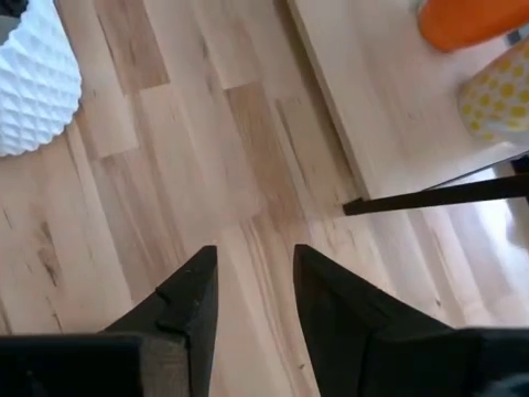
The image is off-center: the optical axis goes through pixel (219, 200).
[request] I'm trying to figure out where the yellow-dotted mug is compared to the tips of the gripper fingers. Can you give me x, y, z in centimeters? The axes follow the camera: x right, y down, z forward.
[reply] (20.7, -9.7, 15.5)
